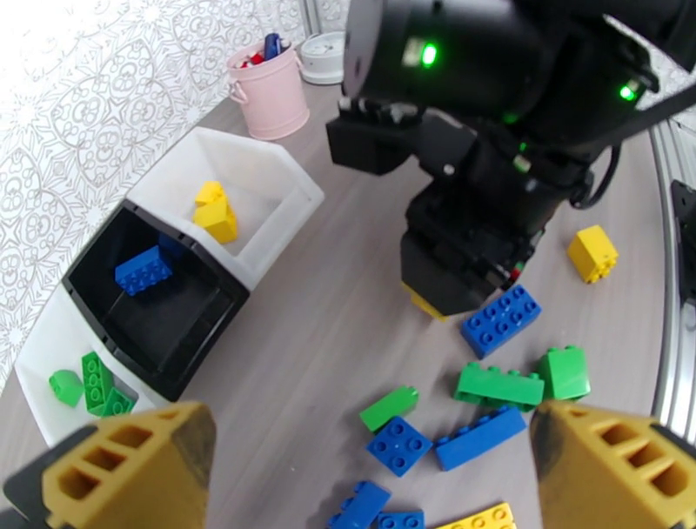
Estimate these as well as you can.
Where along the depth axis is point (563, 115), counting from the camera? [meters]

About 0.114 meters.

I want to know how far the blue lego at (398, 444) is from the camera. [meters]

About 0.209 meters.

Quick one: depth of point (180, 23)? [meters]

About 0.436 meters.

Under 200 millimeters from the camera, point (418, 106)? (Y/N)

Y.

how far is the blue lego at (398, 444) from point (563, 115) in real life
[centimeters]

About 20.6 centimeters.

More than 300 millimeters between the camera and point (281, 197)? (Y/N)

Y.

